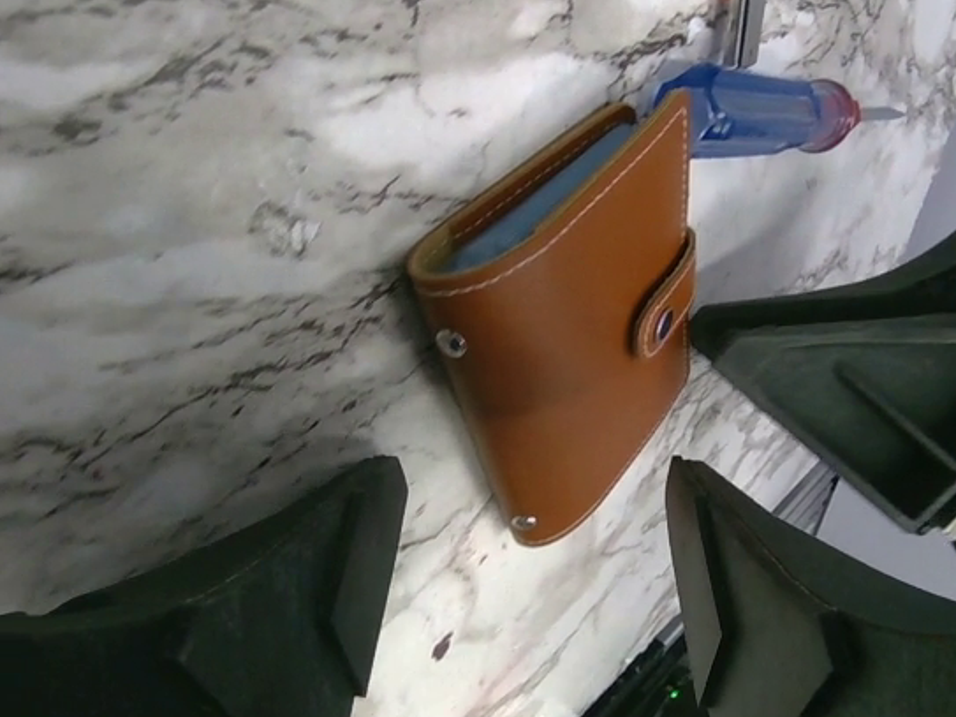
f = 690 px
Say the depth of the card holder at (553, 288). Report lengths in centimeters. Return JSON.
Answer:
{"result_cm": 13.9}
